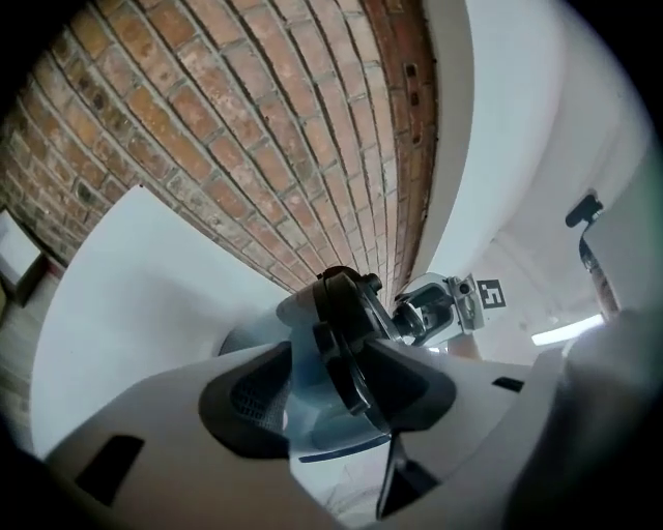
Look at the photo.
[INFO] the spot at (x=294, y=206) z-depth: 37.9 cm
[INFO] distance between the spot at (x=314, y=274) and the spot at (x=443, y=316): 47.5 cm
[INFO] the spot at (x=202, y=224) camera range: 30.1 cm
